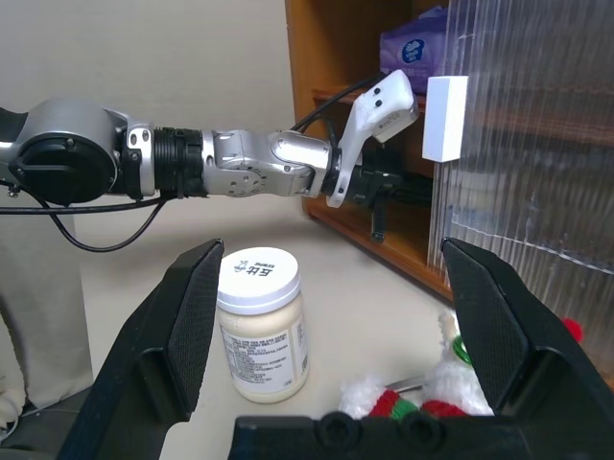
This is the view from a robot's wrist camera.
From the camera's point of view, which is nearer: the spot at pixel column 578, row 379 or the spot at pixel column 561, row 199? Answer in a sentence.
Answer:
Looking at the spot at pixel column 578, row 379 and the spot at pixel column 561, row 199, what sits nearer the lens is the spot at pixel column 578, row 379.
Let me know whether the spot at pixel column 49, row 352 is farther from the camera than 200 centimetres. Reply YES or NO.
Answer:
NO
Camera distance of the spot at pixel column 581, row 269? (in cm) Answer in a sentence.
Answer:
The spot at pixel column 581, row 269 has a depth from the camera of 21.4 centimetres.
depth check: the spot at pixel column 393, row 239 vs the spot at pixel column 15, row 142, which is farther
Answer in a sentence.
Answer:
Of the spot at pixel column 393, row 239 and the spot at pixel column 15, row 142, the more remote from the camera is the spot at pixel column 393, row 239.
